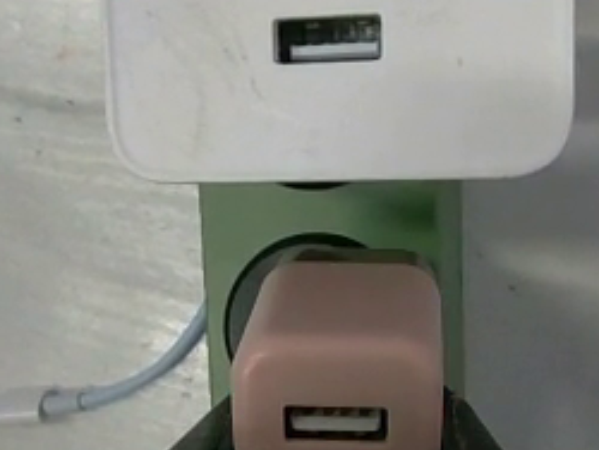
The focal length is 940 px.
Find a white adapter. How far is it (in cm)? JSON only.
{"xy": [351, 34], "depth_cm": 10.5}
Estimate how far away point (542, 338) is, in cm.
19.4
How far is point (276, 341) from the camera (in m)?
0.114
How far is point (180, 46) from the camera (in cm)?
10.7
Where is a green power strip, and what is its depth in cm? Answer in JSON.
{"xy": [415, 214], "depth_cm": 16.7}
